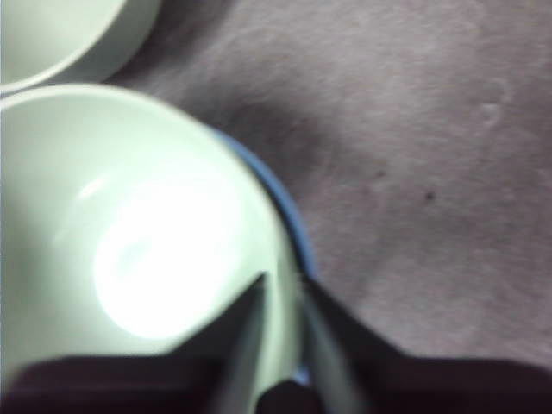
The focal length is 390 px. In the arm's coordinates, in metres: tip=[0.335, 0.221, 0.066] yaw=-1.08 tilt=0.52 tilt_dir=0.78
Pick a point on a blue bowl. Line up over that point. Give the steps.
Blue bowl: at (294, 234)
Where the gripper would land: (282, 280)
Offset right in the picture ≈ 0.003 m
Offset up in the picture ≈ 0.016 m
Picture right, in the arm's axes = (cos(yaw), sin(yaw)) = (cos(-1.08), sin(-1.08)) = (0.471, -0.882)
Picture up, in the arm's axes = (-sin(yaw), cos(yaw)) = (0.882, 0.471)
Move = offset right × picture right + offset up × picture up = 0.003 × (0.471, -0.882) + 0.016 × (0.882, 0.471) = (0.016, 0.005) m
Goal = tip + move = (0.335, 0.221) + (0.016, 0.005) = (0.351, 0.226) m
Length of the move = √(0.016² + 0.005²) = 0.017 m
Lined up before moving (within 0.02 m)? 0.017 < 0.02, so yes
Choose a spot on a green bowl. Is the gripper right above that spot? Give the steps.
Green bowl: at (129, 241)
Where the gripper would land: (282, 280)
Offset right in the picture ≈ -0.073 m
Offset up in the picture ≈ 0.014 m
Picture right, in the arm's axes = (cos(yaw), sin(yaw)) = (cos(-1.08), sin(-1.08)) = (0.471, -0.882)
Picture up, in the arm's axes = (-sin(yaw), cos(yaw)) = (0.882, 0.471)
Move = offset right × picture right + offset up × picture up = -0.073 × (0.471, -0.882) + 0.014 × (0.882, 0.471) = (-0.022, 0.071) m
Goal = tip + move = (0.335, 0.221) + (-0.022, 0.071) = (0.313, 0.292) m
Length of the move = √((-0.022)² + 0.071²) = 0.074 m
Lined up (within 0.02 m)? 0.074 ≥ 0.02, so no
